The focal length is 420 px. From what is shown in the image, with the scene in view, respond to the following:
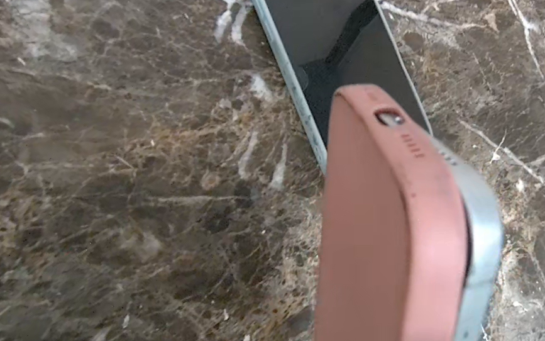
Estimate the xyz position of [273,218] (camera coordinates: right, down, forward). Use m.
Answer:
(0.003, 0.022, 0.211)

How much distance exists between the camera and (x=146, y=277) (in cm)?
19.1

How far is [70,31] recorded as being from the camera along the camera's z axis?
21.3cm

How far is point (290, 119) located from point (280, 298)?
85 millimetres

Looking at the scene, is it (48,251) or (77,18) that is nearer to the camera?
(48,251)

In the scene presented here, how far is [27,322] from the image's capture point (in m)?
0.178

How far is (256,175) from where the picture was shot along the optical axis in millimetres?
214

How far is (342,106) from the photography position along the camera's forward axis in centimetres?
10.6

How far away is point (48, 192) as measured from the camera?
0.632 ft

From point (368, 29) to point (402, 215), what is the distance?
200 mm

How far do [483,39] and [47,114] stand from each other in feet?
0.875

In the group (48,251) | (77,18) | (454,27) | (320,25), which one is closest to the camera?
(48,251)

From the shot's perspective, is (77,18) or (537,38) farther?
(537,38)

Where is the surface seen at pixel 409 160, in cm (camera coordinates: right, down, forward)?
(2.5, -0.2, 7.4)

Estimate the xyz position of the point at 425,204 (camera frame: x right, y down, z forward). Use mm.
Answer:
(26, 5, 67)

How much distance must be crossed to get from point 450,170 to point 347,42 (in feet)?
0.592

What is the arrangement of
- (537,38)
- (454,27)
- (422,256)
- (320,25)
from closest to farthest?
(422,256) → (320,25) → (454,27) → (537,38)

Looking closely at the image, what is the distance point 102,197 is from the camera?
0.644ft

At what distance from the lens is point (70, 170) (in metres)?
0.197

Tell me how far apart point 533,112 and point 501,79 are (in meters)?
0.036

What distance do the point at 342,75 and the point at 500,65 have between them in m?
0.144

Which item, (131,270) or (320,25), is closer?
(131,270)

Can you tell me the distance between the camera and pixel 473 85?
0.273 metres
